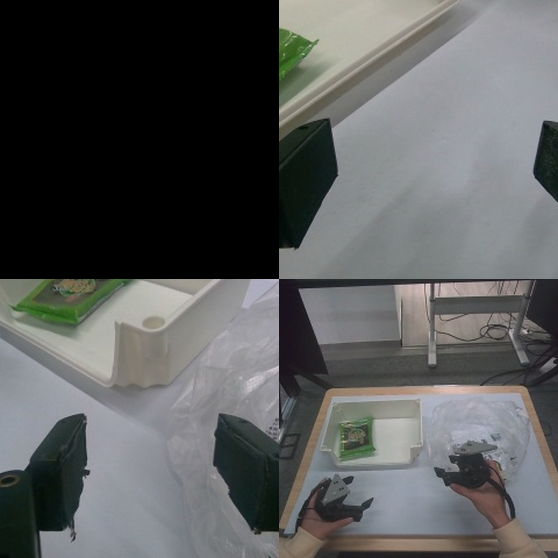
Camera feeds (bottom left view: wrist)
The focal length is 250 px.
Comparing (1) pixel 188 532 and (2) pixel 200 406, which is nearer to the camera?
(2) pixel 200 406

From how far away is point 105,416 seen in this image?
0.763ft

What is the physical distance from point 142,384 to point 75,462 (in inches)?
6.39

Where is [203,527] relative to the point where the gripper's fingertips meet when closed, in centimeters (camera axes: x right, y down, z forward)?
(3.9, 6.6, 5.8)

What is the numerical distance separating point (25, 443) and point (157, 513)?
0.13 metres

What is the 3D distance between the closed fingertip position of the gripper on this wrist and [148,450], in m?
0.10

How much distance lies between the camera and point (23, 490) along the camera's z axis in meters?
0.06

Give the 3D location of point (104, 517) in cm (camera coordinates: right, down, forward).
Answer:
(-2.6, 7.2, 18.2)

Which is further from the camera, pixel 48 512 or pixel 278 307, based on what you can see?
pixel 278 307

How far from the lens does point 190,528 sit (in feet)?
0.57

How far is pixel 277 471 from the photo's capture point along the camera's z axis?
0.229 feet

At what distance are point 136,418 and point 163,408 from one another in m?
0.03

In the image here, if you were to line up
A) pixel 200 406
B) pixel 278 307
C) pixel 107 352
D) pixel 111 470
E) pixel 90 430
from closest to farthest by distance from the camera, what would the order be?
1. pixel 200 406
2. pixel 278 307
3. pixel 111 470
4. pixel 90 430
5. pixel 107 352

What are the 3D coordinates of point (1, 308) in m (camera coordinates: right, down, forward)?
(-0.180, -0.144, 0.322)

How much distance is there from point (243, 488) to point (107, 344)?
24.4cm

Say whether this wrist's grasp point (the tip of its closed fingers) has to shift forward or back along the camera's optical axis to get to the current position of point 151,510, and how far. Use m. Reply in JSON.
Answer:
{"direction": "forward", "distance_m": 0.070}

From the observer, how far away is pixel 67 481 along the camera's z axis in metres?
0.07

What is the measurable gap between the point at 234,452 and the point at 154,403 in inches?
6.04

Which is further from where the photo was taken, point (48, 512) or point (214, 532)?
point (214, 532)

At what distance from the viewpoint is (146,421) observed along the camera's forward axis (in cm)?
22.6

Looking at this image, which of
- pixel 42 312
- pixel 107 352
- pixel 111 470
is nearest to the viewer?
pixel 111 470

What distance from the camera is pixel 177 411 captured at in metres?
0.23

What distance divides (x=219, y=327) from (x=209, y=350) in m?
0.07

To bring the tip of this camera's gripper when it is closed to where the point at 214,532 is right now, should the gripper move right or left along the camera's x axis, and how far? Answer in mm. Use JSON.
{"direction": "right", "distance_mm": 45}

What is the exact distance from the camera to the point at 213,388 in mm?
125

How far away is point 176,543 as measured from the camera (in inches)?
6.66

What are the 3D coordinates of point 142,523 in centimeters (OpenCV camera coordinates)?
(0.2, 7.4, 17.8)
